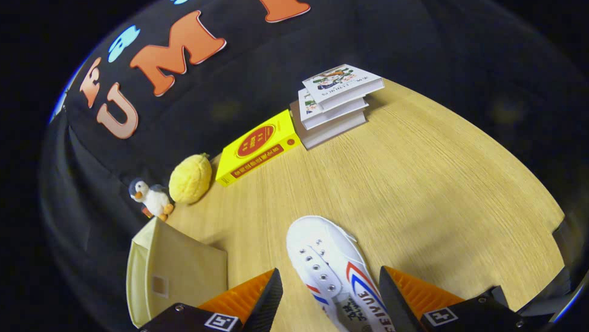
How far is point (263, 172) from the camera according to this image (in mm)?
503

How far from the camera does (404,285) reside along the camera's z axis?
8.9cm

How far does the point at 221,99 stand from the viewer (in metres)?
0.70

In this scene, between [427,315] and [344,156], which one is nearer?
[427,315]

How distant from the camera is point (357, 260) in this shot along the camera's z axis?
0.19 m

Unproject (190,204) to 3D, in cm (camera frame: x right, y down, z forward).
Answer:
(-36.7, 13.7, 61.6)

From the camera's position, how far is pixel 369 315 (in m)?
0.13

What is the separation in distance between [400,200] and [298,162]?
25.7cm

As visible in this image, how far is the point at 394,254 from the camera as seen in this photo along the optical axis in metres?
0.20

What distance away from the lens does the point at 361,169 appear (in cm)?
34.4

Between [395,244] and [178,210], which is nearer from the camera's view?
[395,244]

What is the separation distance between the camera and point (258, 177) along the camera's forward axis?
1.642ft

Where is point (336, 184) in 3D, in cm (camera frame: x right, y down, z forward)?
(7.5, 3.7, 34.9)

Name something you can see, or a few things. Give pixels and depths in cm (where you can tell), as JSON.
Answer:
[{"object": "pale cream fabric storage box", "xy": [174, 272], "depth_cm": 22.0}, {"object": "light wood-grain table", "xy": [428, 189], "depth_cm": 24.2}, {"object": "yellow plush ball", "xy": [190, 178], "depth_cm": 55.6}, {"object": "yellow book", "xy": [257, 146], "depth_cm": 53.5}, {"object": "toy penguin", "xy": [151, 199]}]

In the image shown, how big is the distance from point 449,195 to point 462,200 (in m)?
0.02

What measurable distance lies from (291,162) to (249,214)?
0.17m

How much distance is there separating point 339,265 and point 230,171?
41.9 centimetres

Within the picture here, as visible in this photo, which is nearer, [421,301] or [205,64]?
[421,301]
